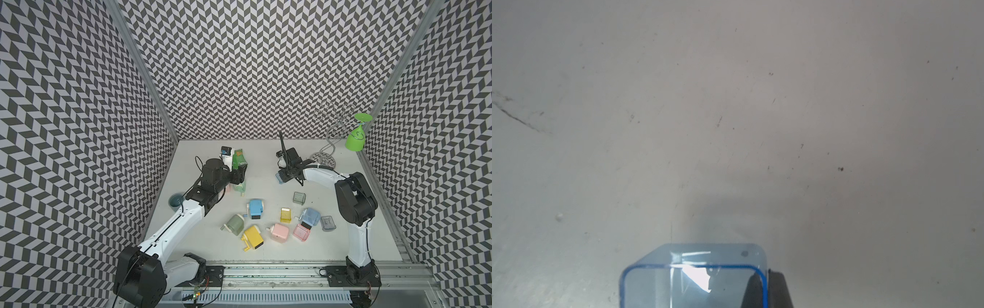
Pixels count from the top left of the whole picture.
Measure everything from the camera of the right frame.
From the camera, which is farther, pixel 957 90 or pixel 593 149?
pixel 957 90

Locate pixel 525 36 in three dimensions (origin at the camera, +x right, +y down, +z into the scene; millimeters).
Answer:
(-116, -60, 135)

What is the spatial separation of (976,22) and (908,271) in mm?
167

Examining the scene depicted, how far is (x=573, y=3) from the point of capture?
138 millimetres

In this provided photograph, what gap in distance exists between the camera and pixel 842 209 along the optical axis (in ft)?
0.471

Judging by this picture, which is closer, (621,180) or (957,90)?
(621,180)

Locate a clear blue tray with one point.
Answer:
(686, 295)

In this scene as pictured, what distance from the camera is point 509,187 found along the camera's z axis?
0.130 metres

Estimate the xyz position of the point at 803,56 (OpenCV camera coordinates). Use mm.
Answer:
(41, -57, 149)

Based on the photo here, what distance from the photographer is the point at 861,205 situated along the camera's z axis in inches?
5.70

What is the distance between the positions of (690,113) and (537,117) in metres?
0.080

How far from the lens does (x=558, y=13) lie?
0.137m

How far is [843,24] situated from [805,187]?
101mm

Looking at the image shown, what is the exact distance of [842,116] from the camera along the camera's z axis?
0.148m

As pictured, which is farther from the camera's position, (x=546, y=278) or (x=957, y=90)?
(x=957, y=90)

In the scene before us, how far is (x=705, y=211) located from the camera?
0.449ft

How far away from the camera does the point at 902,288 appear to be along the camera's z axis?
0.143 metres

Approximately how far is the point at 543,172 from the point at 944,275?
236 mm
